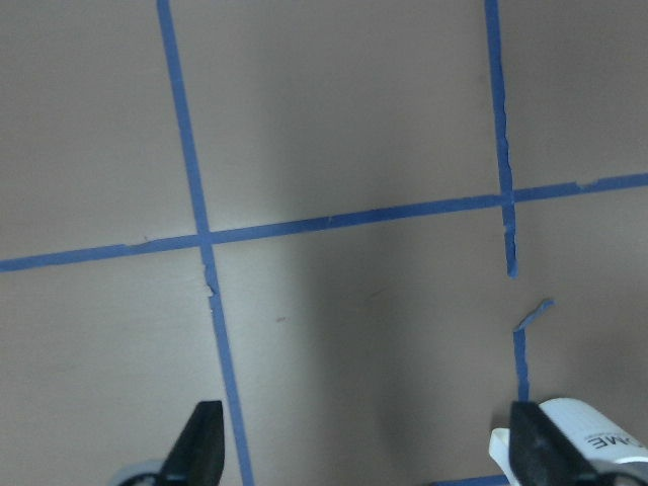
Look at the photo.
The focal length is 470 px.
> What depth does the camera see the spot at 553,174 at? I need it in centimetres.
Depth: 36.6 centimetres.
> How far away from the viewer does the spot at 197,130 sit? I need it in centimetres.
The spot at 197,130 sits about 36.4 centimetres away.
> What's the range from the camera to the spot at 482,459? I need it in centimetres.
It's about 39.8 centimetres away.
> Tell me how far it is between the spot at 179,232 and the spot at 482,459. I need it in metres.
Looks like 0.317 metres.
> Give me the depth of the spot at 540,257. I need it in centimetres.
The camera is 37.5 centimetres from the spot at 540,257.
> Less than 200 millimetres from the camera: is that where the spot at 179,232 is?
No.
